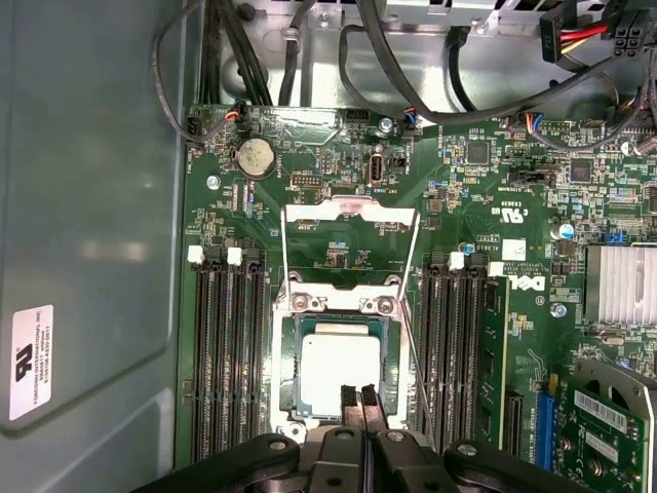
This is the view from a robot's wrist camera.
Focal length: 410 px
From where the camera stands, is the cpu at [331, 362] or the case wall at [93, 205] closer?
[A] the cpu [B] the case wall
[B]
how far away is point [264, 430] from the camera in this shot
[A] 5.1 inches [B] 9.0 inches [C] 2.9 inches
[B]
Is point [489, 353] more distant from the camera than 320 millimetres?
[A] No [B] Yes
[A]
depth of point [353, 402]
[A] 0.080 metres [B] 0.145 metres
[B]
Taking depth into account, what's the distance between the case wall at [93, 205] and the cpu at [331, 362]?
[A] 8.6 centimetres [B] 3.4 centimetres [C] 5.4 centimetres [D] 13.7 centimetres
[D]
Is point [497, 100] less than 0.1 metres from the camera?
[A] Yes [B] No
[B]
